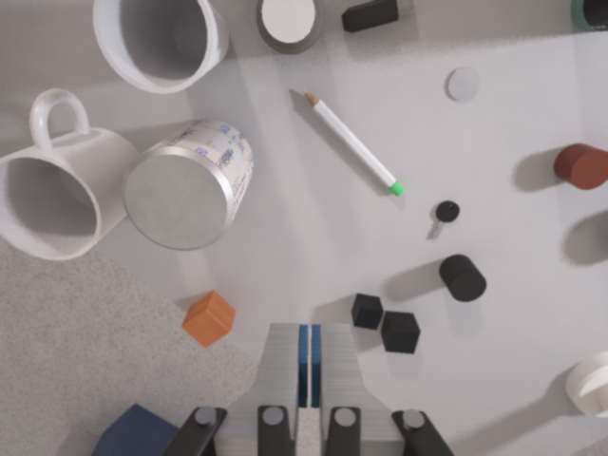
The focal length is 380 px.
Estimate depth: the key at pixel (445, 216). [cm] Answer in JSON.
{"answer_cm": 36.6}
Give the up/down error between the gripper's forward axis and the cup at pixel (161, 41), measured in the wrist camera view. [cm] Answer in JSON. Use signs: + is up.
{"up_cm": 8.6}
vertical offset of the bottle at pixel (290, 24) from the tool axis in the end effector's frame? [cm] Answer in JSON. Count up as positive.
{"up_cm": 9.5}
quick check: point (102, 65) left or right of the tool tip
Answer in JSON.
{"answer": "left"}
Relative to the gripper's current aim, how far over and up or down is the plug at pixel (375, 13)? [cm] Answer in JSON. Count right and up as positive.
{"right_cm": 4.7, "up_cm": 10.5}
How much farther forward along the gripper's axis is the cup at pixel (161, 41) than the fingertips? [cm] Answer in JSON.
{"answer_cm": 21.8}
Is the arm lined up on the can at pixel (189, 185), give or take 5 centimeters? Answer in JSON.
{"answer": false}
